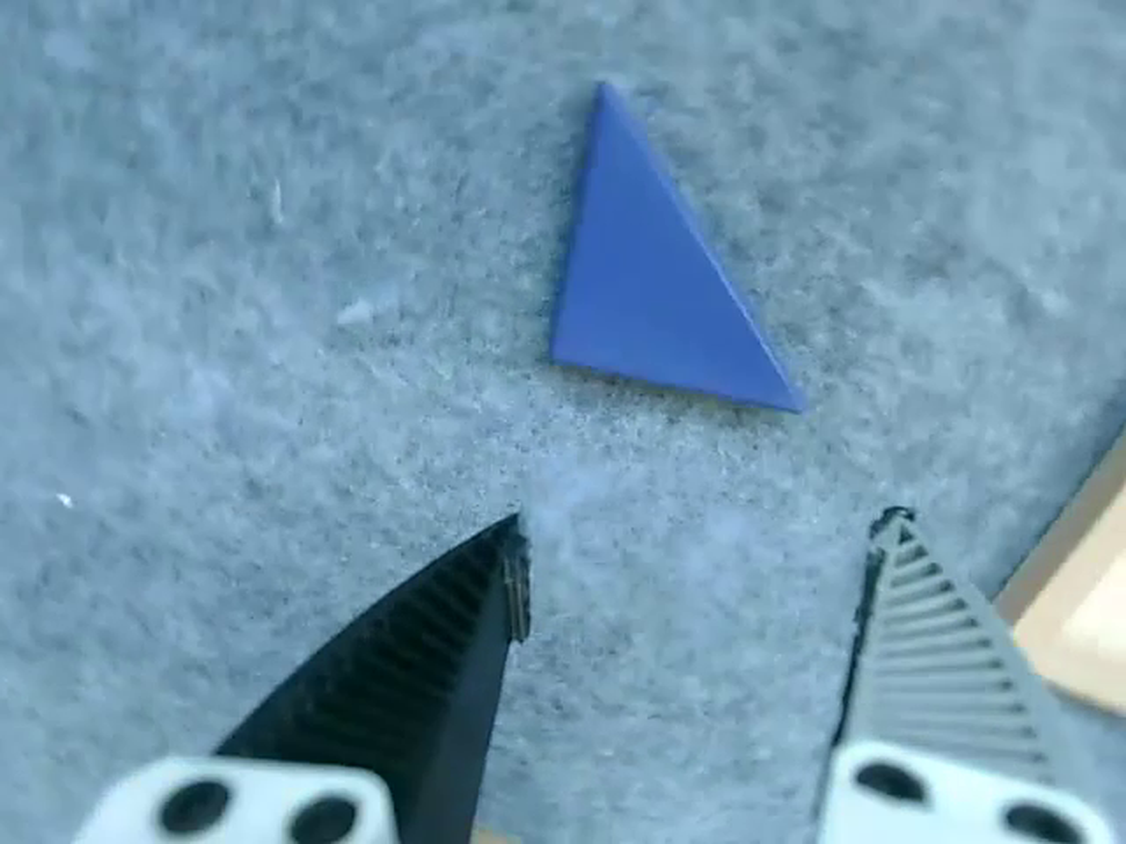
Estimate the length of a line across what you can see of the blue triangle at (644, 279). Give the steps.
Actual size ≈ 3.0 cm
Edge pixels: (550, 336), (704, 244)
Size in the image = sqrt((704 - 550)^2 + (336 - 244)^2) = 179 px
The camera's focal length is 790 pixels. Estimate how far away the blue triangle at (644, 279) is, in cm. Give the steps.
Distance = focal length * actual size / size in the image = 790 * 3.0 / 179 = 13.2 cm
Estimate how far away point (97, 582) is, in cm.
16.6
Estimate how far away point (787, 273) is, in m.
0.140
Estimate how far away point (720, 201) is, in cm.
13.6
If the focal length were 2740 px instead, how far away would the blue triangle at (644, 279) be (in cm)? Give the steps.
Distance = focal length * actual size / size in the image = 2740 * 3.0 / 179 = 45.9 cm
